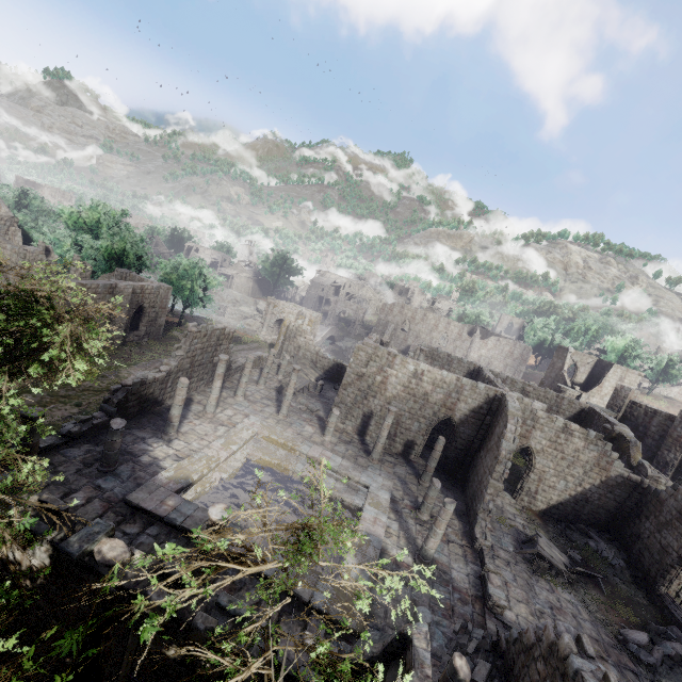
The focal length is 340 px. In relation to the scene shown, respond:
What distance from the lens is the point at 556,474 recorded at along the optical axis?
73.9 ft

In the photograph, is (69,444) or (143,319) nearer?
(69,444)

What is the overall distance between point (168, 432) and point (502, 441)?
58.7ft

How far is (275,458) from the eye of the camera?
1973 cm

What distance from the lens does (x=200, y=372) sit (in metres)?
23.4

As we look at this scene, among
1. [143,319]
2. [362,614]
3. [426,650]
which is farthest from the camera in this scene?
[143,319]

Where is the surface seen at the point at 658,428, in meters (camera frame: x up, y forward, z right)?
(-7.19, 27.89, 25.93)

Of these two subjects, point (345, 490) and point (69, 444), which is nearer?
point (69, 444)

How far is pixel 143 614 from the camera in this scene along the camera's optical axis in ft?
20.2

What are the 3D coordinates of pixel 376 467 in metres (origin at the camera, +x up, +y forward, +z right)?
(-8.18, 22.09, 2.31)

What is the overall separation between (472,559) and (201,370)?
19.4 meters

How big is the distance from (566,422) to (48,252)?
169 feet

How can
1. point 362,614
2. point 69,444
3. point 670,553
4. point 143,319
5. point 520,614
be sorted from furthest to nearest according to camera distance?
point 143,319, point 670,553, point 69,444, point 520,614, point 362,614

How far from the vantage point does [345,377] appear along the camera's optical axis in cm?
2503

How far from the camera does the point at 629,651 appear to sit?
14.4 meters

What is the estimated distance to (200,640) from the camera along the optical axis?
580 cm

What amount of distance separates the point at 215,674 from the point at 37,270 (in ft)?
29.2

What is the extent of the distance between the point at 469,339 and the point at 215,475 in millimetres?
61238

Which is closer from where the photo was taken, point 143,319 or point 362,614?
point 362,614

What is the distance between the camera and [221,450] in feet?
59.3

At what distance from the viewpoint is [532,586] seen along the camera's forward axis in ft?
53.4

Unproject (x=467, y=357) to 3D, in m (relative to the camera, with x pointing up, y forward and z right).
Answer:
(-3.34, 68.88, 25.51)

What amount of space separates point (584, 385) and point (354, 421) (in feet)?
113
